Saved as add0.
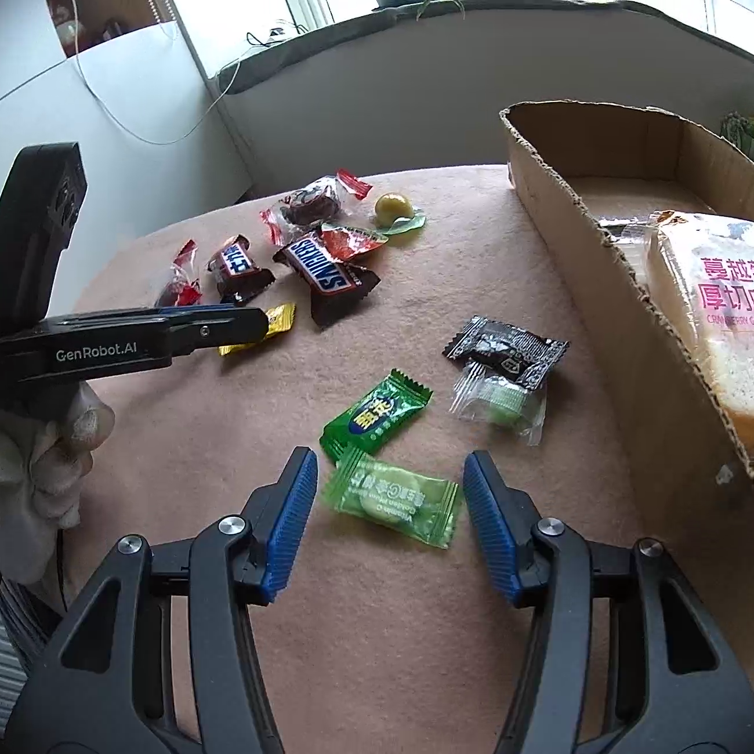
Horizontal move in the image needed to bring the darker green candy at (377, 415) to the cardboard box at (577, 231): right.
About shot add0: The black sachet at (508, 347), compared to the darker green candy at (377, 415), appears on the right side in the image.
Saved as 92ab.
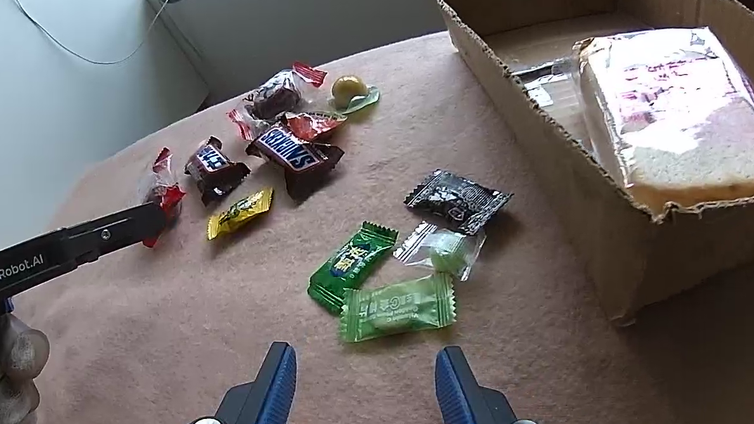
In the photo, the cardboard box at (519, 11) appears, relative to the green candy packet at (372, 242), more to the right.
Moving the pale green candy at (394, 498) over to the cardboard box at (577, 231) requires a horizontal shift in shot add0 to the right.
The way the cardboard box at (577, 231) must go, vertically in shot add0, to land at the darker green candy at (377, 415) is down.
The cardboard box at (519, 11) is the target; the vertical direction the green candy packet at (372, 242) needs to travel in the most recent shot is up.
